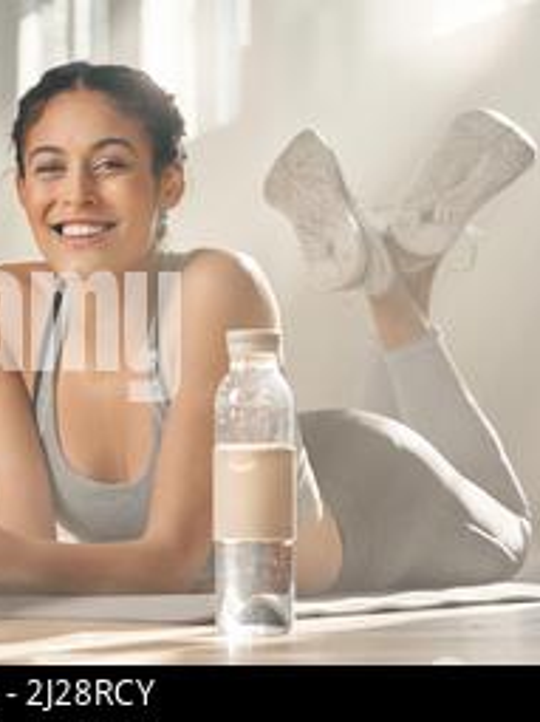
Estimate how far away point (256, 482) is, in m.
3.325
